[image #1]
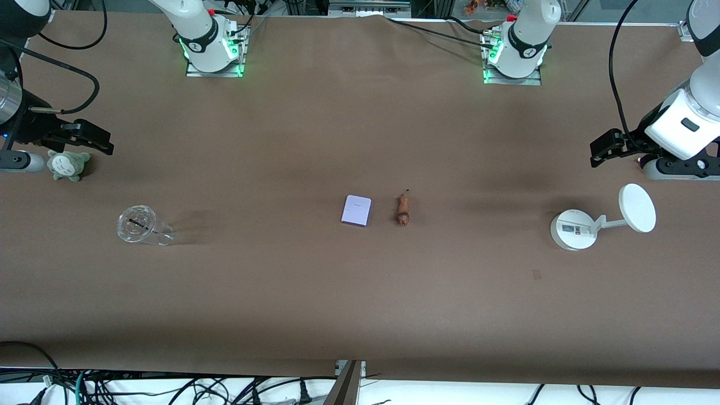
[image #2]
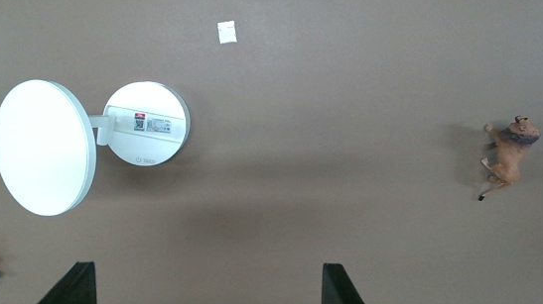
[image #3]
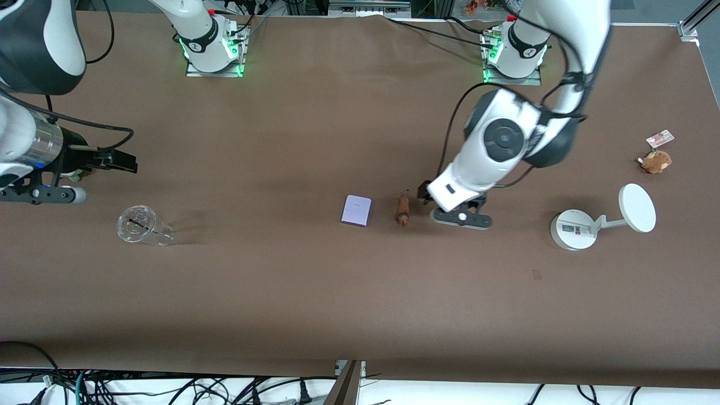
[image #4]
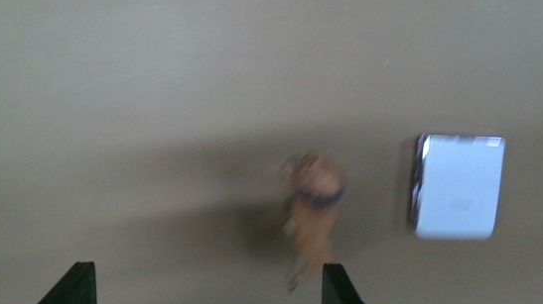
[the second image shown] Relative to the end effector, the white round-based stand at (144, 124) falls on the left.
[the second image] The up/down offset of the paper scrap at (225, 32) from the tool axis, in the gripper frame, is 6 inches up.
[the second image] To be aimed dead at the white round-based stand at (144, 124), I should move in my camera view up.
